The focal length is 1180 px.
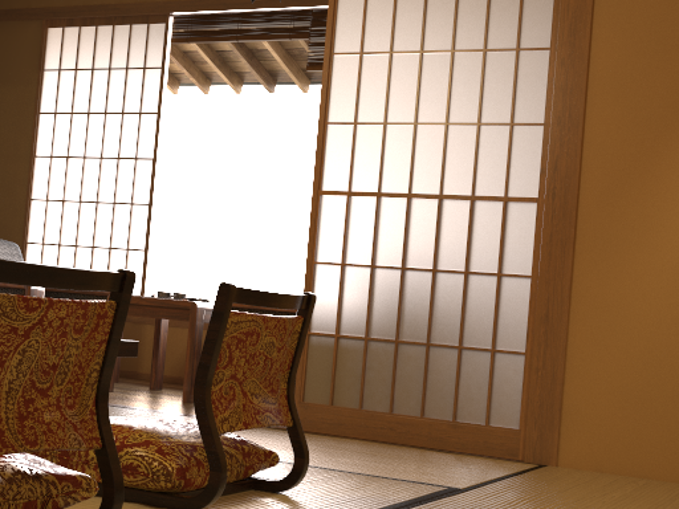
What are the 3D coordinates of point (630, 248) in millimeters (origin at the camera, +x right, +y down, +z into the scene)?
(1068, -21, 4380)

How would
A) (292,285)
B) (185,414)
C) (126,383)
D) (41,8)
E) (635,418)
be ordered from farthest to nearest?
1. (292,285)
2. (41,8)
3. (126,383)
4. (185,414)
5. (635,418)

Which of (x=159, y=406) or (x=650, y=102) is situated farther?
(x=159, y=406)

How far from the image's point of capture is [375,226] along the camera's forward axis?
4.82 m

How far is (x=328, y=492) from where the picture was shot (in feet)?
10.7

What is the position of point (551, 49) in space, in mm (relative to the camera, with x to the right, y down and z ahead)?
(813, -790, 4592)

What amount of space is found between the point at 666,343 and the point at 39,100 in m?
4.82

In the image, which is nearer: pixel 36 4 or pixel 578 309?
pixel 578 309

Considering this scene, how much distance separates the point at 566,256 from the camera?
446 centimetres

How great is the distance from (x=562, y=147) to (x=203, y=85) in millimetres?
5045

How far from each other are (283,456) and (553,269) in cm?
129

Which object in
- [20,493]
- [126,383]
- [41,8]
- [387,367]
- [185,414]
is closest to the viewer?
[20,493]

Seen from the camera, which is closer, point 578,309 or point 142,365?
point 578,309

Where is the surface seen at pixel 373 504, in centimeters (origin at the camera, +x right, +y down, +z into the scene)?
(9, 66, 312)

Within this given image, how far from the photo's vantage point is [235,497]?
3.01 meters

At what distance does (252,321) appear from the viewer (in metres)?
2.86

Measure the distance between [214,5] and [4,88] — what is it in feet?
5.47

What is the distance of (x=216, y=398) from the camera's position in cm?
280

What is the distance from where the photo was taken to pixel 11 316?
206 centimetres

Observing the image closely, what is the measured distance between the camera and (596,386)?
4.39 m

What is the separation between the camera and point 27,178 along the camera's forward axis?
302 inches

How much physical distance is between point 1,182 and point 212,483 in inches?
217

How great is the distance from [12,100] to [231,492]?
5350mm
